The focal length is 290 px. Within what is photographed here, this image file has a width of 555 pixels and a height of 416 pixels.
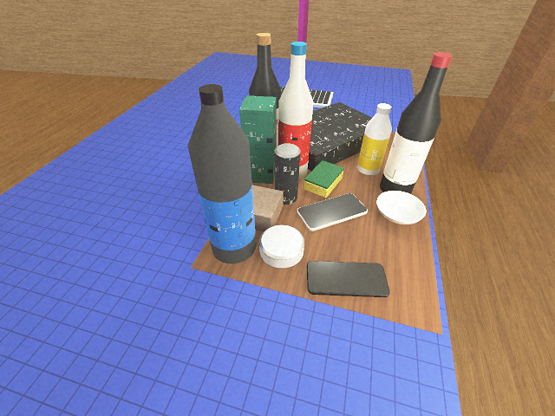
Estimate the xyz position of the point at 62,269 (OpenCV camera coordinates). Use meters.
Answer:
(-0.397, 0.115, 0.544)

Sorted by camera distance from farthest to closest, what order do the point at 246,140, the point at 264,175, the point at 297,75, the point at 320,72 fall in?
1. the point at 320,72
2. the point at 264,175
3. the point at 297,75
4. the point at 246,140

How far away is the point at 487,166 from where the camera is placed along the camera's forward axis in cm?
194.9

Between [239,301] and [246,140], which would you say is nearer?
[246,140]

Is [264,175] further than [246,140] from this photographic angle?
Yes

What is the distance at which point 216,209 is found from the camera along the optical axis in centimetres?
46.0

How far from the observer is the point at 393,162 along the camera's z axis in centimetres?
65.1

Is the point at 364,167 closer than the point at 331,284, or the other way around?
the point at 331,284

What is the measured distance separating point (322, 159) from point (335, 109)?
25.6 centimetres

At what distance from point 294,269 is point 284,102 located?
1.138ft

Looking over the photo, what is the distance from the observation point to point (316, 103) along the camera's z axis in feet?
3.448

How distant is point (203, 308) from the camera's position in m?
0.489

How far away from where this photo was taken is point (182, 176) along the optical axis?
756mm

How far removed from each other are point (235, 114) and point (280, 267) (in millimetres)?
657

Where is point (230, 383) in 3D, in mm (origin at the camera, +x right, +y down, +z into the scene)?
(-65, 243, 408)

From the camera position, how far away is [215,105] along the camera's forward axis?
1.233 feet

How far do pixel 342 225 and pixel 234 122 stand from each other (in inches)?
13.28

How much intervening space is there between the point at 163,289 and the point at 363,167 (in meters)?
0.544

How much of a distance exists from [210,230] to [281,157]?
0.667 ft

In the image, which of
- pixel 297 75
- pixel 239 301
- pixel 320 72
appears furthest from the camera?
pixel 320 72

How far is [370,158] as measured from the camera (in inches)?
28.68

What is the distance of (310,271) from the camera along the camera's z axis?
533 millimetres

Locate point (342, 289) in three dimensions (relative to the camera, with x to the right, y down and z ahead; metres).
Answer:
(0.111, 0.141, 0.506)
